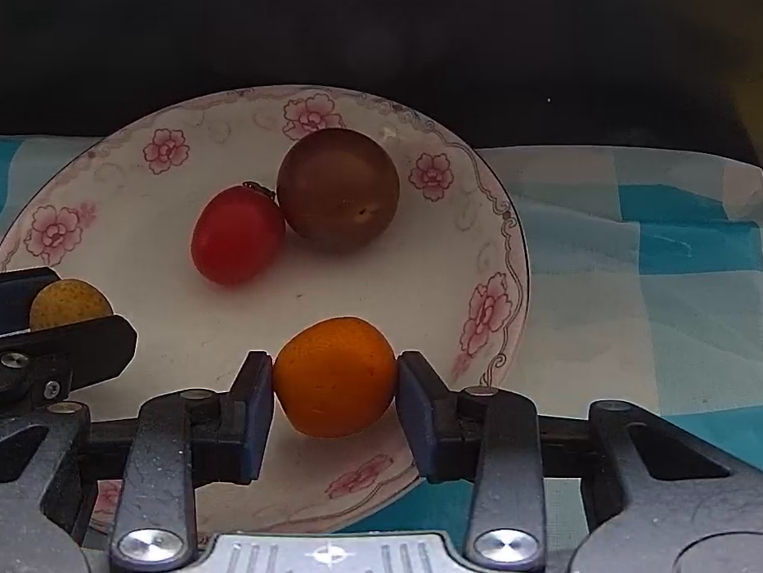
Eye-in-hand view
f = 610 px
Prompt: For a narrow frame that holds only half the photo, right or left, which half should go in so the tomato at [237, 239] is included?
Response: left

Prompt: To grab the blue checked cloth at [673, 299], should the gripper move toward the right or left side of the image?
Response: right

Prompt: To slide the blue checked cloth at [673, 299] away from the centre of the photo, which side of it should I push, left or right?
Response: left

